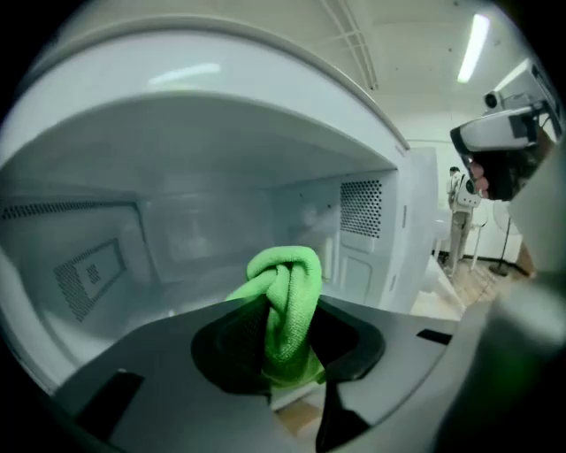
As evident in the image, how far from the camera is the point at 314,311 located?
7.9 centimetres

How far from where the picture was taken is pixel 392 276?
0.121m

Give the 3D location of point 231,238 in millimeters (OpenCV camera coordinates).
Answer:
(-123, 25, 293)

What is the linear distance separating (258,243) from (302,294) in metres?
0.263

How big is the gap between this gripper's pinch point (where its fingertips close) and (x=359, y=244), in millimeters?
87

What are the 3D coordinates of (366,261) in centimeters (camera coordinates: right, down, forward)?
(9.0, 3.8, 13.2)

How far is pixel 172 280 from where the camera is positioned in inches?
8.74

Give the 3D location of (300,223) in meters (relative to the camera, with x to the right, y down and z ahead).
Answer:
(0.026, -0.007, 0.226)

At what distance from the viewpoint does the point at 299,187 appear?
21.4 cm

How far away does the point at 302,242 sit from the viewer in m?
0.227

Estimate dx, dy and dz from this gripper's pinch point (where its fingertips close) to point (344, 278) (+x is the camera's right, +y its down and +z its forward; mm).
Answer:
(70, 14, 51)

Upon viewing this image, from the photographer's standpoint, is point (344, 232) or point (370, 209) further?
point (344, 232)

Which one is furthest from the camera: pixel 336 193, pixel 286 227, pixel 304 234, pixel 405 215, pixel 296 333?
pixel 286 227

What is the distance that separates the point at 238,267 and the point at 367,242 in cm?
27.0

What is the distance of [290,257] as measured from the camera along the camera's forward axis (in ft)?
0.275

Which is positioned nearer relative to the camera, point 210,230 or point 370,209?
point 370,209

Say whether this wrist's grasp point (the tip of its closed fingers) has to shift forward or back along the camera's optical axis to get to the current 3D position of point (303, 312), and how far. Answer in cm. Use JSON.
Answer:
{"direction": "back", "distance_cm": 3.5}

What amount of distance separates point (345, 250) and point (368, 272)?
0.121 feet

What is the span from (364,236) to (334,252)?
0.050m

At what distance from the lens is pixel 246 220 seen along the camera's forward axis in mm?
306

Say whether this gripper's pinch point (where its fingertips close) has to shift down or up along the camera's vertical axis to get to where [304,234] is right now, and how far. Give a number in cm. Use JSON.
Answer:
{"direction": "up", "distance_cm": 4.2}

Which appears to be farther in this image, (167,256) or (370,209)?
(167,256)

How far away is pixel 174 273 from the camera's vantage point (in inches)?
8.91

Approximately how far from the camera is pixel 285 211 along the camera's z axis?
10.41 inches

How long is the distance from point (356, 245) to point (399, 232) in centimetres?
4.8

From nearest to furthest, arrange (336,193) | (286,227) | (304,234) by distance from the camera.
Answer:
(336,193), (304,234), (286,227)

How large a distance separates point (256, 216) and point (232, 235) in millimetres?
74
